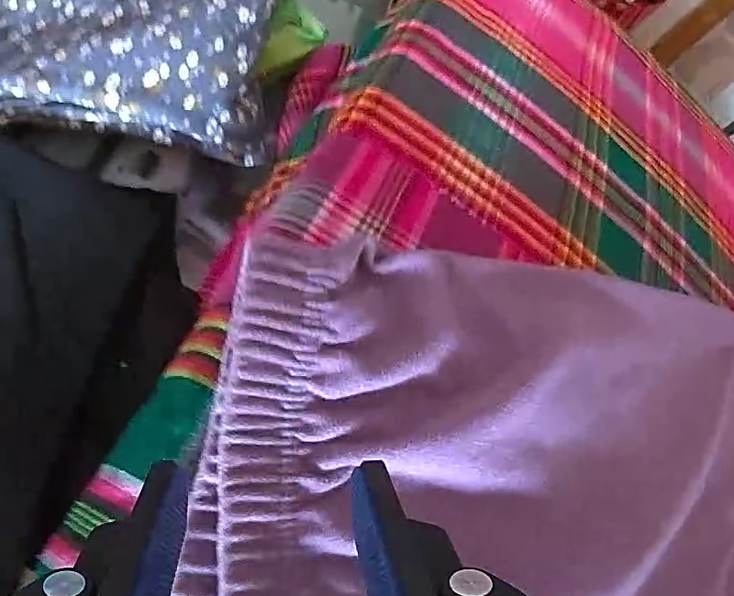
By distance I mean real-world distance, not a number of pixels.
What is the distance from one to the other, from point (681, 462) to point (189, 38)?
342 millimetres

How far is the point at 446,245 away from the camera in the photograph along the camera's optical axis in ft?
0.80

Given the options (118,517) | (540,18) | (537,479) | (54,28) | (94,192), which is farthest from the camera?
(540,18)

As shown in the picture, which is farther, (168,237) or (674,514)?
(168,237)

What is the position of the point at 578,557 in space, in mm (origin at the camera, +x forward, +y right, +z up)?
(197, 88, -100)

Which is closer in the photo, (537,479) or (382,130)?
(537,479)

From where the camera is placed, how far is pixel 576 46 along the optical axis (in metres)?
0.38

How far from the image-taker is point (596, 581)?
0.20 metres

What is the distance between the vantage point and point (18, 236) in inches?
9.72

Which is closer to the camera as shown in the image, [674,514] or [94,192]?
[674,514]

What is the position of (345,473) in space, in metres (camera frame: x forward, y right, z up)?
(0.174, -0.006, -0.056)

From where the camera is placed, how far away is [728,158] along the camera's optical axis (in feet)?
1.49

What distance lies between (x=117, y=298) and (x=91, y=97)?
111mm

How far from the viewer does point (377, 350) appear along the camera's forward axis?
0.19m

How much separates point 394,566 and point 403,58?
0.26 m

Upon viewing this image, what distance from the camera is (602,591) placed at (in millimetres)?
195

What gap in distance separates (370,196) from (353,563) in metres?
0.14

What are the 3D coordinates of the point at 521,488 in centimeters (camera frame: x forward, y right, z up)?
(19.7, 5.9, -6.9)

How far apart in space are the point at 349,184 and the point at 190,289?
0.400 ft

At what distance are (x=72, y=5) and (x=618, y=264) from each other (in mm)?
383

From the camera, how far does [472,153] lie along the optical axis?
27.2cm

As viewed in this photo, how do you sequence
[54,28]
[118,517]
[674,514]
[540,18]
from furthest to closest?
[540,18]
[54,28]
[674,514]
[118,517]

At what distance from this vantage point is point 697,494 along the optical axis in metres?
0.25
